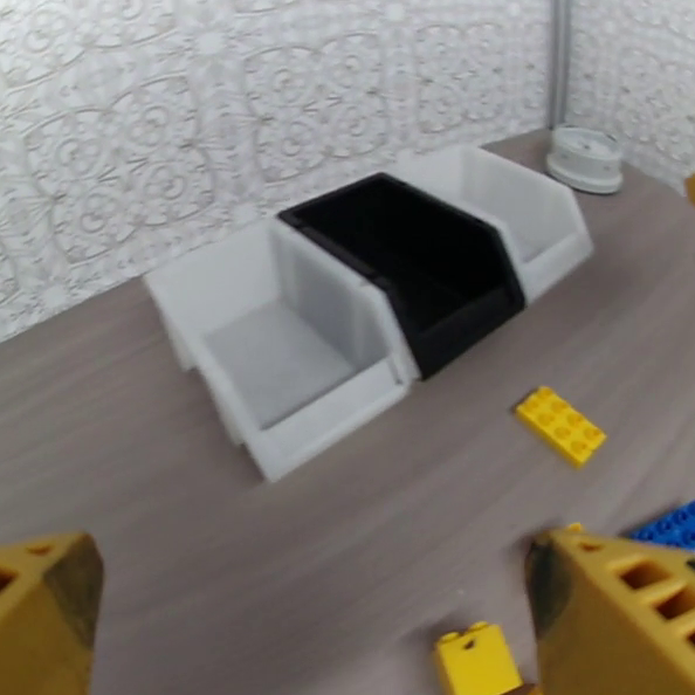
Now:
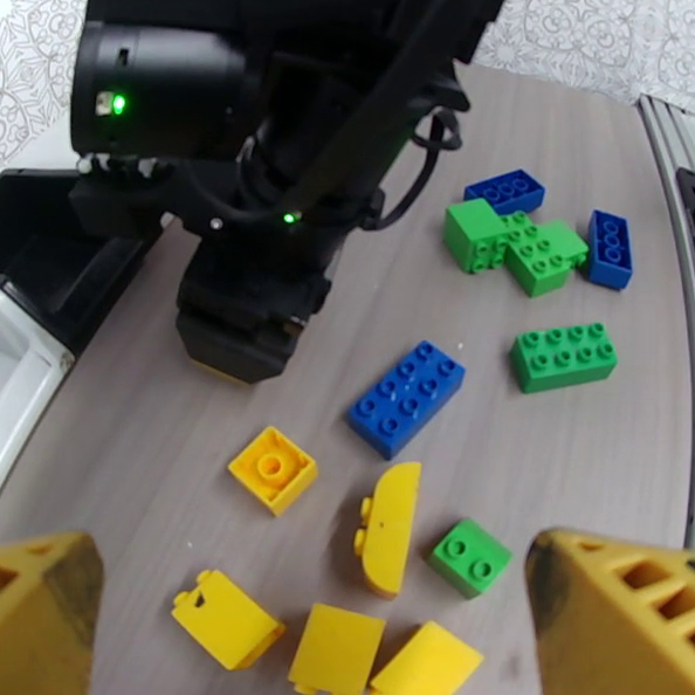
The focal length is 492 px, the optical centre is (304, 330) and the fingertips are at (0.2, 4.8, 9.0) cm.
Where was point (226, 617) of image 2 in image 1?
[485, 666]
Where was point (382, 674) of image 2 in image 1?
out of view
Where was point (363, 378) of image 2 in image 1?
[644, 510]
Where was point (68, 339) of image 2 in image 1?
[424, 367]
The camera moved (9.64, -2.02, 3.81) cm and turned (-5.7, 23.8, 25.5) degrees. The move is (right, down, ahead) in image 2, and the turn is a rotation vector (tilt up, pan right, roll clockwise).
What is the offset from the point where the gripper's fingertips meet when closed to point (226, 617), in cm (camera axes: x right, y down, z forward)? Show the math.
Same point in image 1: (485, 666)
Lens distortion: too large to triangulate
Depth by eye ≈ 18.5 cm
Right of the camera ≈ -3.5 cm
Down from the camera ≈ 12.7 cm
Offset = (right, down, depth) - fingertips = (-3.5, 12.7, 18.5) - (0.2, 4.8, 9.0) = (-3.7, 7.9, 9.5) cm
Between the fingers? no
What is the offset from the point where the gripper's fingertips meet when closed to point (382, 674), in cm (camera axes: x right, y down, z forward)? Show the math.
Same point in image 1: out of view, so can't triangulate
Depth by eye ≈ 16.2 cm
Right of the camera ≈ 3.2 cm
Down from the camera ≈ 14.4 cm
Offset = (right, down, depth) - fingertips = (3.2, 14.4, 16.2) - (0.2, 4.8, 9.0) = (3.0, 9.6, 7.2) cm
Between the fingers? no
